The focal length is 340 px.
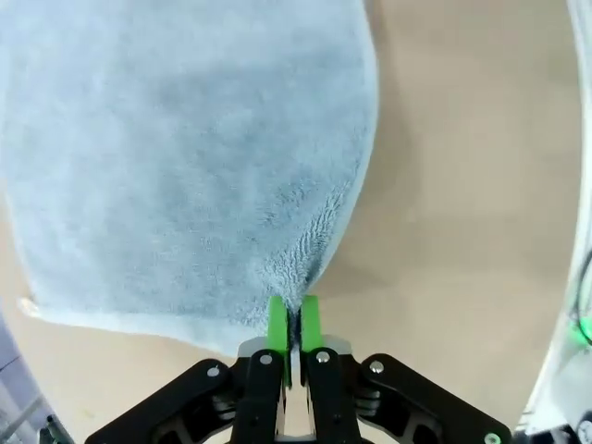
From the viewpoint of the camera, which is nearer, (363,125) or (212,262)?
(363,125)

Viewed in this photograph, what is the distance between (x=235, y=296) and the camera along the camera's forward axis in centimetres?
23.0

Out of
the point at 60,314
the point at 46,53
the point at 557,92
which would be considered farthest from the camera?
the point at 60,314

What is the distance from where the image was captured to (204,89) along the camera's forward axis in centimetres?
18.8

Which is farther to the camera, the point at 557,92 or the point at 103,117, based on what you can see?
the point at 103,117

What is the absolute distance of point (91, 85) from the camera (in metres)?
0.196

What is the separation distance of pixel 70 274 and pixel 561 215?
394mm

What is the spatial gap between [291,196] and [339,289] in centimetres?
6.9

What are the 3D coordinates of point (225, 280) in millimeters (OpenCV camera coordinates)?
(-48, 36, 228)

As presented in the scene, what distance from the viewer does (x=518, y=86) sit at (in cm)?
15.8

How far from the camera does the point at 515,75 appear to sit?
156mm

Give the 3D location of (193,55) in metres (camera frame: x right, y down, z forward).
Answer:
(-0.062, -0.107, 0.182)

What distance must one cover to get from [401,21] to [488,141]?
0.087 m

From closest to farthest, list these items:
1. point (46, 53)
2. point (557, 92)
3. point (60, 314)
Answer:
1. point (557, 92)
2. point (46, 53)
3. point (60, 314)

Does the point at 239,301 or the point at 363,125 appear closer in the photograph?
the point at 363,125

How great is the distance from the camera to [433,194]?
0.189 meters

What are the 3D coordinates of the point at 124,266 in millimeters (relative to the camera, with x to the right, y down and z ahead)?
(-133, 30, 238)

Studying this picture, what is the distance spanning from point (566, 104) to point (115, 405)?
0.498m

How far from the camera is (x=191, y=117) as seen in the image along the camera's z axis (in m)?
0.195

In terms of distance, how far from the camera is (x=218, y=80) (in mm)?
185

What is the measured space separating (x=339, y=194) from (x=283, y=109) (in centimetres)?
6.0

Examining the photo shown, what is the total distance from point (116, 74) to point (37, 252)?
0.189 meters

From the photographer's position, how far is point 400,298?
213mm
